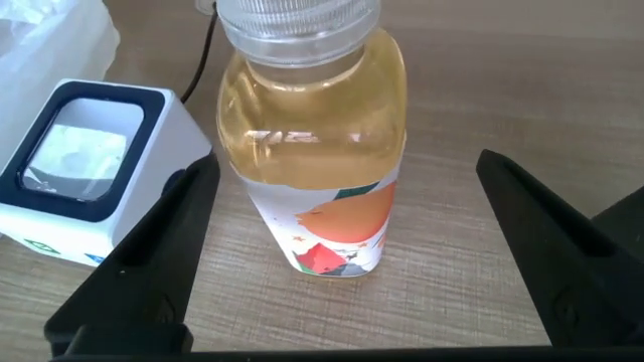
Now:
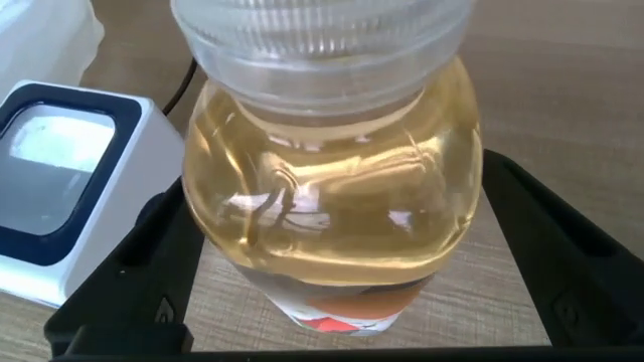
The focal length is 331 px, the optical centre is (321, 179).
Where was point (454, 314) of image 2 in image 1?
[428, 261]
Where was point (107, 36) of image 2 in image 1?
[122, 42]
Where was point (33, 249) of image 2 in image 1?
[84, 210]
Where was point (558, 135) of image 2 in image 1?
[520, 114]
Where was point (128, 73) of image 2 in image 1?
[143, 74]
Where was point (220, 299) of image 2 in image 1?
[233, 256]
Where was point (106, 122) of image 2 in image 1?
[136, 110]
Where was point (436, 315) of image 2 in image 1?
[413, 262]
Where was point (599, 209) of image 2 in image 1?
[552, 174]
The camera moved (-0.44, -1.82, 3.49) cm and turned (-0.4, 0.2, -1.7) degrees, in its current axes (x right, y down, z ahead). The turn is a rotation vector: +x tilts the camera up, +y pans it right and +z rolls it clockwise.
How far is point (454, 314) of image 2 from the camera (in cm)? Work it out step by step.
In image 1: (428, 261)
Lens distortion: small
Corrected for the turn = (428, 261) rotated by (0.4, -0.2, 1.7) degrees = (424, 262)
Shift in y = 262 - 314 = -52 px
Pixels from centre = 262 - 179 = 83 px
Depth = (focal length · move down - pixels from centre · move ahead) / shift = (331 · (-1.82) - 83 · 3.49) / (-52) = (-602.42 - 289.67) / (-52) = -892.09 / (-52) = 17.2 cm
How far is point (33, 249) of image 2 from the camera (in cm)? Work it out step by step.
In image 1: (84, 210)
Lens distortion: small
Corrected for the turn = (84, 210) rotated by (0.4, -0.2, 1.7) degrees = (82, 201)
Shift in x = 82 - 33 = 49 px
Pixels from centre = 82 - 321 = -239 px
Depth = (focal length · move right - pixels from centre · move ahead) / shift = (331 · (-0.44) - (-239) · 3.49) / 49 = (-145.64 - (-834.11)) / 49 = 688.47 / 49 = 14.1 cm
